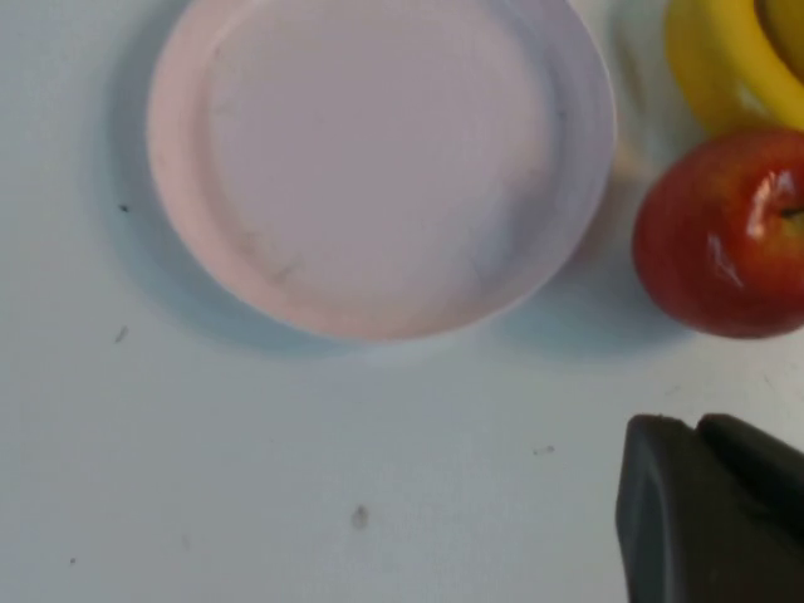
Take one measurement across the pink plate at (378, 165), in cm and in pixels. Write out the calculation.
Real size ≈ 18.6 cm
Edges: (151, 170), (608, 170)
Size in pixels = 608 - 151 = 457 px
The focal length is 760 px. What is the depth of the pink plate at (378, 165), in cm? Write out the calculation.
Depth = focal length · real size / size in pixels = 760 · 18.6 / 457 = 30.9 cm
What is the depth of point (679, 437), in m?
0.102
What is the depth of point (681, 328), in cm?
32.3
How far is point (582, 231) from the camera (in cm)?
31.7
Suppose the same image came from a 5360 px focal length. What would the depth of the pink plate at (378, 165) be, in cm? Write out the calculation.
Depth = focal length · real size / size in pixels = 5360 · 18.6 / 457 = 218.2 cm
